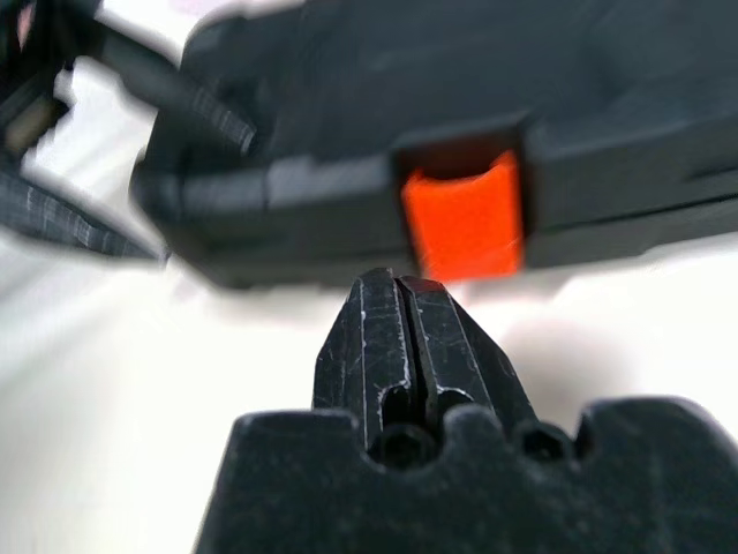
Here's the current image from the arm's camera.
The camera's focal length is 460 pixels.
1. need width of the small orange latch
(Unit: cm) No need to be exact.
3 centimetres.
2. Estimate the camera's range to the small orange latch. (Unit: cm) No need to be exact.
14 centimetres.
